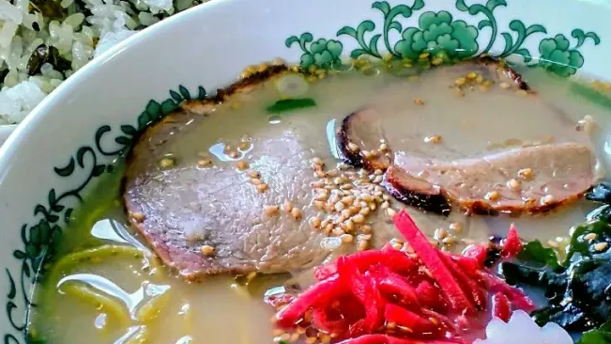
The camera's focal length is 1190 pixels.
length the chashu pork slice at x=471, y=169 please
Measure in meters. At its longest, the chashu pork slice at x=471, y=169 measures roughly 0.065 m.
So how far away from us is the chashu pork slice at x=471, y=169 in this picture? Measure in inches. Seen from the camera, the chashu pork slice at x=471, y=169 lies at a depth of 11.6 in.
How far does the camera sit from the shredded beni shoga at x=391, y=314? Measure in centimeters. Measured from the camera, the shredded beni shoga at x=391, y=314 is 26.0 cm away.
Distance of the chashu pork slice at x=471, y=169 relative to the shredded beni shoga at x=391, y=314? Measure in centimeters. The shredded beni shoga at x=391, y=314 and the chashu pork slice at x=471, y=169 sit about 5.4 cm from each other.
